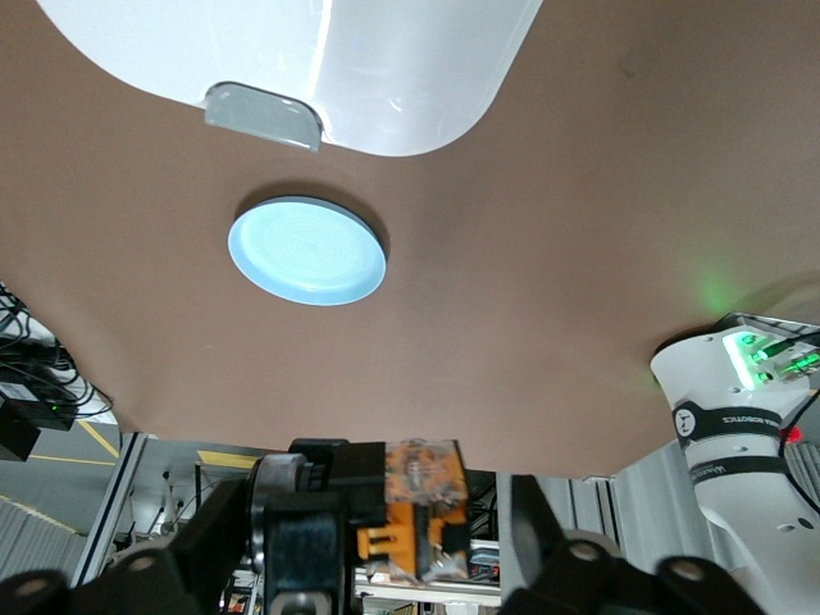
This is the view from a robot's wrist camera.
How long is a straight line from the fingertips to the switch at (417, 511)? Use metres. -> about 0.032 m
